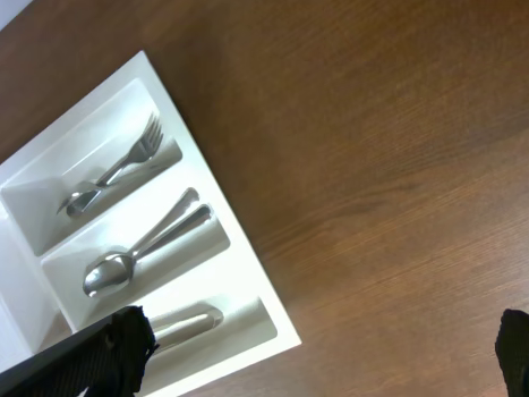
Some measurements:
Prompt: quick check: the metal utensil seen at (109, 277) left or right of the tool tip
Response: Left, as far as I can tell.

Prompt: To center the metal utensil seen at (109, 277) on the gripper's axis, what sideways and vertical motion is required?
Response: It's 258mm left and 207mm down in the gripper's frame.

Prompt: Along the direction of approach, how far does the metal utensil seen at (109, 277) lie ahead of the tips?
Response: It's 286mm.

